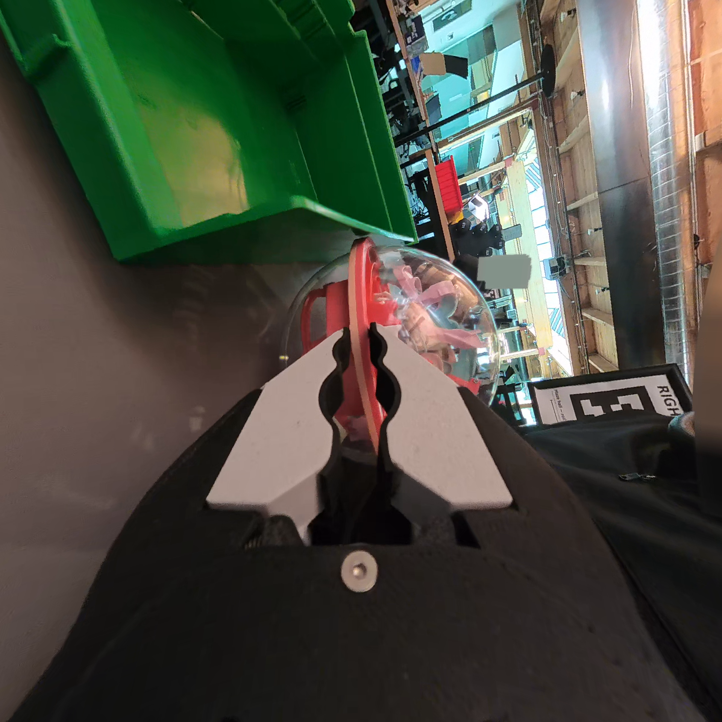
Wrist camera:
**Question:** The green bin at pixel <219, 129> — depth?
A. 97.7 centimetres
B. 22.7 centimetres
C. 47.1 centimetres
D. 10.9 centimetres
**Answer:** B

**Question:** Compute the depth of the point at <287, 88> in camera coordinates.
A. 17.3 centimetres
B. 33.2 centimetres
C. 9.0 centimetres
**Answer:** B

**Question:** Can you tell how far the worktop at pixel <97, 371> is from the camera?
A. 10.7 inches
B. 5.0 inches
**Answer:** B

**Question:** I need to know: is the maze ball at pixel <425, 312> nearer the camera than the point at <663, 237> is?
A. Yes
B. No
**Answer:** A

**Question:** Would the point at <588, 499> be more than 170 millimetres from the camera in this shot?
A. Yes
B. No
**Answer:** A

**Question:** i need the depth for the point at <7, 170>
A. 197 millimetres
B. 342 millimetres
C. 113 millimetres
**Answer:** C

